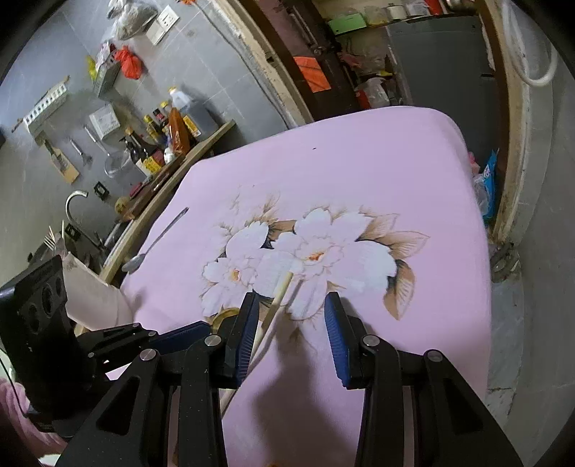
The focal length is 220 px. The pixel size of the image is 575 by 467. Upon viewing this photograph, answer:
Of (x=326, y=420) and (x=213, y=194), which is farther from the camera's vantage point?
(x=213, y=194)

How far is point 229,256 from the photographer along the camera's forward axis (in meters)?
0.202

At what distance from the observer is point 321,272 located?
5.57 inches

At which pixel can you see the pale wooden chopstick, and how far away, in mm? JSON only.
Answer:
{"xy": [279, 298], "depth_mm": 145}

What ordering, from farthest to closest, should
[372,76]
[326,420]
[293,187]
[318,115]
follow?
[372,76] > [318,115] > [293,187] > [326,420]

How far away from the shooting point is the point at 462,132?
65.3cm

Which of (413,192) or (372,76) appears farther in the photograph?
(372,76)

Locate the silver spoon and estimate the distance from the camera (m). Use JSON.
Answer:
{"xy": [155, 241], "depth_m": 0.333}

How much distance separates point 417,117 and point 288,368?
0.840ft

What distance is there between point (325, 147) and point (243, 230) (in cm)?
13.0

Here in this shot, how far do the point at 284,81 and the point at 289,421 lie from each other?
73.0 cm

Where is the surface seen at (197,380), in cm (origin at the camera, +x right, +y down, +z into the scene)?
(-2.9, 4.4, 5.5)

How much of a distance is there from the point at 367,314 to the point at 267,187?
7.13 inches

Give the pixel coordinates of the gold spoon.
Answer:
(224, 316)

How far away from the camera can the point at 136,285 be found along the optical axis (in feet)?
0.917

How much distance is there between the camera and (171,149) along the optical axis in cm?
71.7

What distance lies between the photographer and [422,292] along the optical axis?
0.099 metres

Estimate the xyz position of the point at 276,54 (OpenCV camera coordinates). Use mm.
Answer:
(-39, -571, 487)

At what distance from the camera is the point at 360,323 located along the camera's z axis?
0.316ft

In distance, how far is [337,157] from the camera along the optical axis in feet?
0.683
